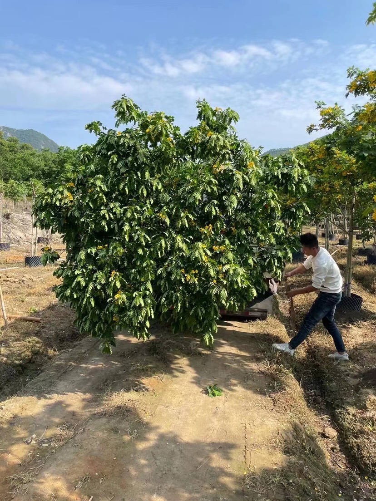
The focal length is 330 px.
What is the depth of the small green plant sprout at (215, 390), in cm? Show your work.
Edges: (206, 390), (222, 390)
Physical size ≈ 21.2 cm
Apparent size = 222 - 206 = 16 px
Depth = focal length × physical size / apparent size = 330 × 21.2 / 16 = 437.2 cm
